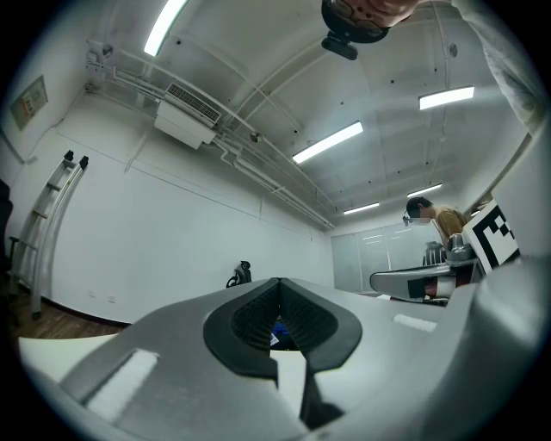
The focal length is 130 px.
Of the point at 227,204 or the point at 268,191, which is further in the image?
the point at 268,191

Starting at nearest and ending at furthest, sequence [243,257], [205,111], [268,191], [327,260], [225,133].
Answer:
[205,111], [225,133], [243,257], [268,191], [327,260]

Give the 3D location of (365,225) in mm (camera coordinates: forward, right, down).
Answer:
(2536, 1991, 146)

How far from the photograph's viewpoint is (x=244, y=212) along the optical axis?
1.620 meters

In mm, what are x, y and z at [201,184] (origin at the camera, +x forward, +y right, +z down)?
(1259, -812, -368)

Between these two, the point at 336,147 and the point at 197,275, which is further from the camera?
the point at 336,147

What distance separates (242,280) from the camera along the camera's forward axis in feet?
2.368

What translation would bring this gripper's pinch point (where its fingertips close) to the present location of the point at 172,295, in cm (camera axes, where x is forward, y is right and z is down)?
(70.2, -87.2, 58.6)

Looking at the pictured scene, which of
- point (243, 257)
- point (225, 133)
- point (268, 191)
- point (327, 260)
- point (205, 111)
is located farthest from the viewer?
point (327, 260)

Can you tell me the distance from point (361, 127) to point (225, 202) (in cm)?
156.0

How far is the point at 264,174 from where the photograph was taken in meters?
1.482

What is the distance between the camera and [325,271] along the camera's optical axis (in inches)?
106.56

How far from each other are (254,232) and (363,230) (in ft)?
7.842

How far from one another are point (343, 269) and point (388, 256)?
1000 mm

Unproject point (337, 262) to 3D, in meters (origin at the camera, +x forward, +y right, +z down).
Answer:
(2.704, 1.416, 1.000)

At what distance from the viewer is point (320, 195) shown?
8.177 feet

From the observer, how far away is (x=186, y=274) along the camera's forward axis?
95.3 cm

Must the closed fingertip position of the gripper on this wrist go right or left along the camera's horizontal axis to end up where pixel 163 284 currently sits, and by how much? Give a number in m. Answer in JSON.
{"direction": "left", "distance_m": 0.929}

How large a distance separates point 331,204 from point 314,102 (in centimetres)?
213.1

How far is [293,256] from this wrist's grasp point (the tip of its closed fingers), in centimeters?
207.3

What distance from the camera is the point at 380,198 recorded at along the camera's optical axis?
236.9 cm

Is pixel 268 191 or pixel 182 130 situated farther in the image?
pixel 268 191

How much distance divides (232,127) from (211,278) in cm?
162.5

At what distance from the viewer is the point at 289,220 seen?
7.425 feet

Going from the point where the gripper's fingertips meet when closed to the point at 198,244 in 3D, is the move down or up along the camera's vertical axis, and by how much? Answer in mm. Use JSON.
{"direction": "down", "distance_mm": 191}

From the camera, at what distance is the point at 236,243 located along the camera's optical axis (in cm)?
142.3

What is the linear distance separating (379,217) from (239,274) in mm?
2984
